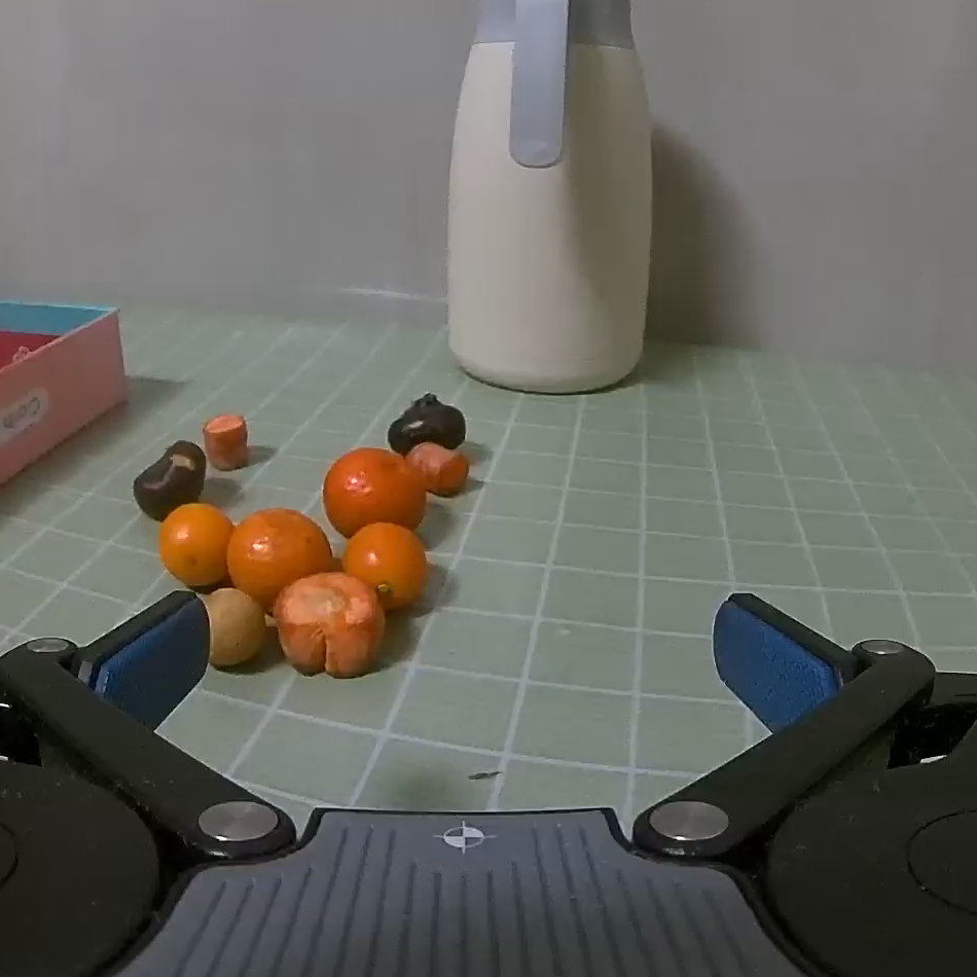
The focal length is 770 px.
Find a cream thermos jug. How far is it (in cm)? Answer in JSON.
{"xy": [553, 160], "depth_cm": 36.5}
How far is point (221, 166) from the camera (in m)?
0.629
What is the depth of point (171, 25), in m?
0.591
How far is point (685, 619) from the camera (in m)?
0.269
